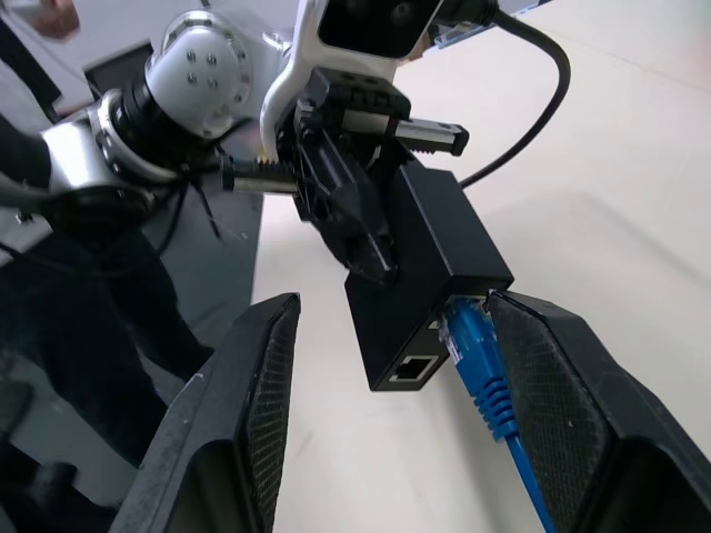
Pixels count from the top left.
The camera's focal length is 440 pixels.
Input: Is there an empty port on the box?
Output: Yes, the box has an empty port.
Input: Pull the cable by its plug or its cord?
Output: Plug
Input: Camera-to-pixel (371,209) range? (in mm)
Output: 124
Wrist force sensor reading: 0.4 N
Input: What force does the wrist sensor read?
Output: 0.4 N
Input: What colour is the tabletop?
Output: The tabletop is white.
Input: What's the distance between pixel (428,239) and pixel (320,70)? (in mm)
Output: 88
